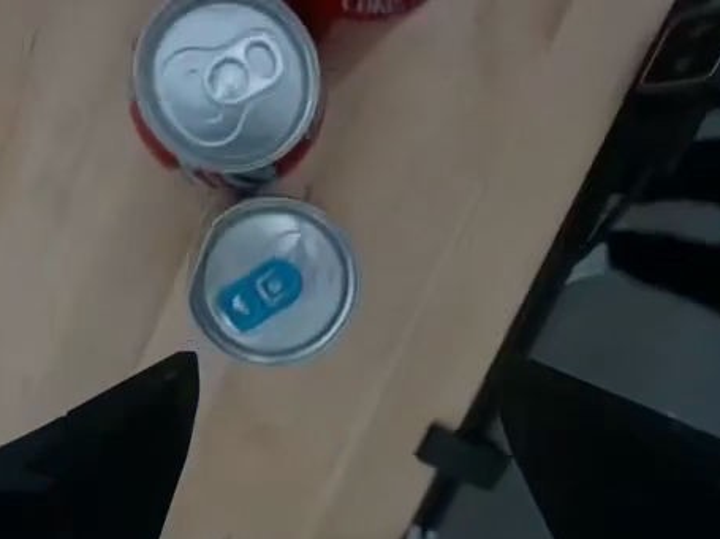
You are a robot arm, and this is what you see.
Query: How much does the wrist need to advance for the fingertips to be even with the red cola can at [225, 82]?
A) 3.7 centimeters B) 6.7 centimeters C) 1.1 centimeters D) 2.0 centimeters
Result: B
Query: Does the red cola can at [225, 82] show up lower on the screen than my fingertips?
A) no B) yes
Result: A
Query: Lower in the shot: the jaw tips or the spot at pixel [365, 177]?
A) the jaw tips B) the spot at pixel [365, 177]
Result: A
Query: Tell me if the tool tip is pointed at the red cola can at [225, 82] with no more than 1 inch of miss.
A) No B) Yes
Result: A
